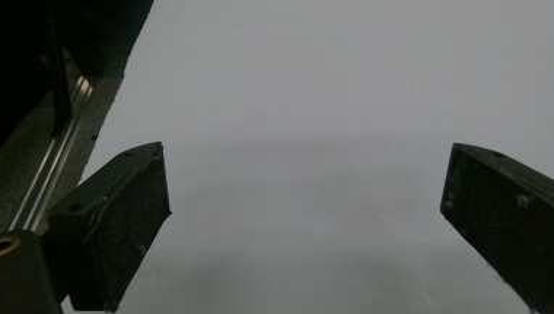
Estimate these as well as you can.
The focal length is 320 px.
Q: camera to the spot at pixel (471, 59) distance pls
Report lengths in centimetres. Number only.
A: 19
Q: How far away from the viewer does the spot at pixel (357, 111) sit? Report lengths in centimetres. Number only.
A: 17
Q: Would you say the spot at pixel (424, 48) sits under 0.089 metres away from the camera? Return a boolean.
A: False
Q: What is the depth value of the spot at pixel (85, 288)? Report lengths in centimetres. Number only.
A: 7
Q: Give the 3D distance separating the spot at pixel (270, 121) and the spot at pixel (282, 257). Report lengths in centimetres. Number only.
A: 8
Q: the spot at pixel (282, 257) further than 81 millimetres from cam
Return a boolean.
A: True
